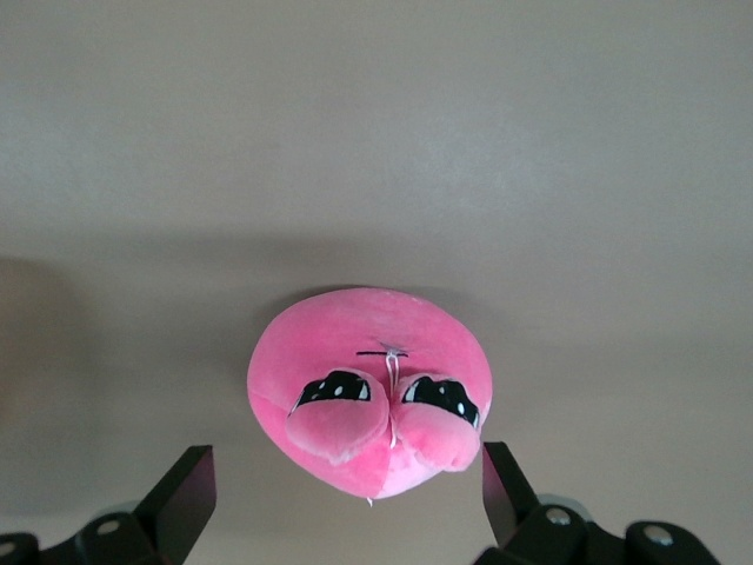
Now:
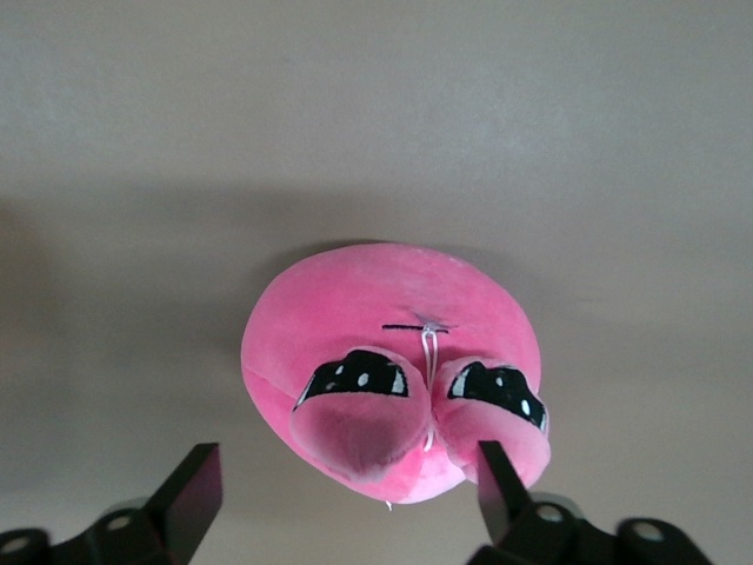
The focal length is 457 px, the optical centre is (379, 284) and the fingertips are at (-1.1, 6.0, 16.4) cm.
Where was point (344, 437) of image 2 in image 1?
[324, 431]
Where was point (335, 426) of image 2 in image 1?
[317, 424]
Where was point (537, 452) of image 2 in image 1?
[468, 440]
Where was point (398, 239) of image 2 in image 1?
[372, 284]
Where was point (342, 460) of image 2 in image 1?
[323, 448]
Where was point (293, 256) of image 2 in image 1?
[288, 300]
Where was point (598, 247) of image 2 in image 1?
[538, 284]
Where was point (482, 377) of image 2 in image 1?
[429, 387]
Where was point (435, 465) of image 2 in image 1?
[400, 460]
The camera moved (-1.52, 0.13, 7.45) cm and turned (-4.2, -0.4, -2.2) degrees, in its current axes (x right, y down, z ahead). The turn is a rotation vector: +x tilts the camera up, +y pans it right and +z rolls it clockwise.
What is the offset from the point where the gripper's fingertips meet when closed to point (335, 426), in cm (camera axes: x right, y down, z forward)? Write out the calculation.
In image 1: (317, 424)
Lens distortion: small
With the camera's turn undone = (317, 424) rotated by (4.2, 0.4, 2.2) degrees = (317, 386)
Disparity in y = 386 − 426 = -40 px
Pixels from centre = 386 − 284 = 102 px
Depth = (focal length × move down − pixels from centre × move ahead) / disparity = (457 × 0.13 − 102 × 7.45) / (-40) = (59.41 − 759.9) / (-40) = -700.49 / (-40) = 17.5 cm
Right of the camera = (x − centre x) × depth / focal length = (335 − 379) × 17.5 / 457 = -1.7 cm
Down from the camera = (y − centre y) × depth / focal length = (426 − 284) × 17.5 / 457 = 5.4 cm
From the fingertips = (right, down, depth) − fingertips = (-1.7, 5.4, 17.5) − (-1.1, 6.0, 16.4) = (-0.6, -0.6, 1.1) cm
Between the fingers? maybe
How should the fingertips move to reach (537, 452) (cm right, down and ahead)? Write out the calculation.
In image 1: (468, 440)
Lens distortion: small
With the camera's turn undone = (468, 440) rotated by (4.2, 0.4, 2.2) degrees = (464, 407)
Disparity in x = 464 − 537 = -73 px
Pixels from centre = 464 − 379 = 85 px
Depth = (focal length × move right − pixels from centre × move ahead) / disparity = (457 × (-1.52) − 85 × 7.45) / (-73) = (-694.64 − 633.25) / (-73) = -1327.89 / (-73) = 18.2 cm
Right of the camera = (x − centre x) × depth / focal length = (537 − 379) × 18.2 / 457 = 6.3 cm
Down from the camera = (y − centre y) × depth / focal length = (452 − 284) × 18.2 / 457 = 6.7 cm
From the fingertips = (right, down, depth) − fingertips = (6.3, 6.7, 18.2) − (-1.1, 6.0, 16.4) = (7.4, 0.7, 1.8) cm
Between the fingers? no
